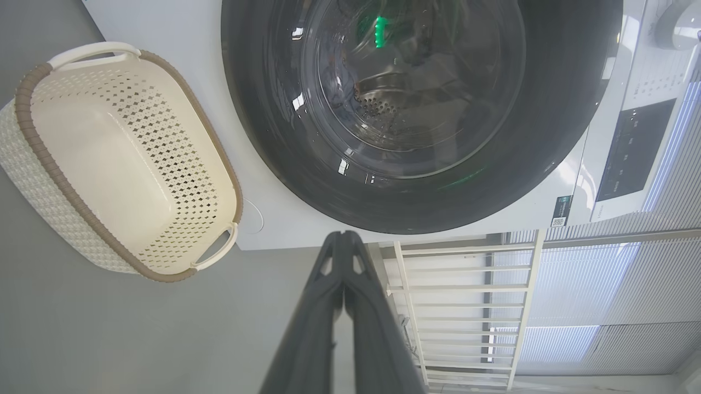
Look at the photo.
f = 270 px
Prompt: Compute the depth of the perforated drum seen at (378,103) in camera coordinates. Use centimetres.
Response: 42.6 cm or so.

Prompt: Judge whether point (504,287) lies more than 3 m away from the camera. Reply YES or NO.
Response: NO

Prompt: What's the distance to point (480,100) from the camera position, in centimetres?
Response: Somewhere near 37.4 cm.

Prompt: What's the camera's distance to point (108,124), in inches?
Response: Depth: 16.1 in.

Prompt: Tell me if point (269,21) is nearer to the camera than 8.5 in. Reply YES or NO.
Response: NO

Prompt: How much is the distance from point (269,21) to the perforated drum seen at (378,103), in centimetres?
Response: I get 19.0 cm.

